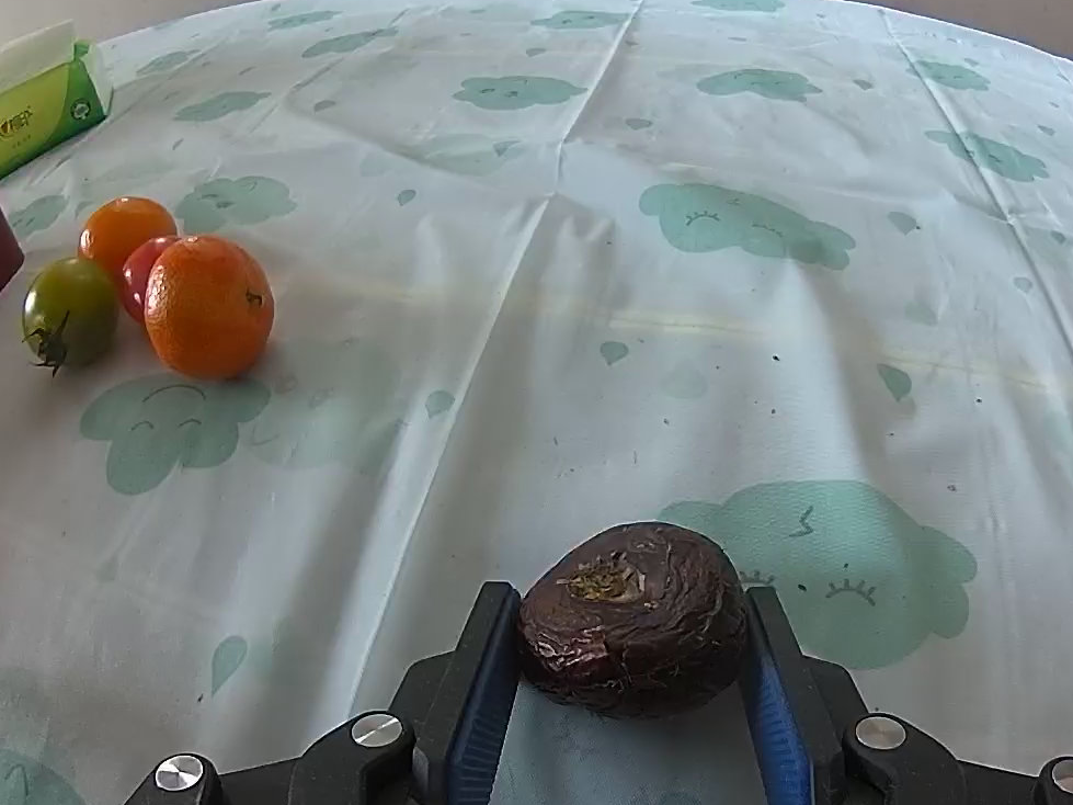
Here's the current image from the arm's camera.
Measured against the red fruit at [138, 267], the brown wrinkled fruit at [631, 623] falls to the right in the image.
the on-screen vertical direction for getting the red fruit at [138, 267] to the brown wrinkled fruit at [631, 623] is down
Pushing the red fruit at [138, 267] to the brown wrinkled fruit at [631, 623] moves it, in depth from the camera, closer
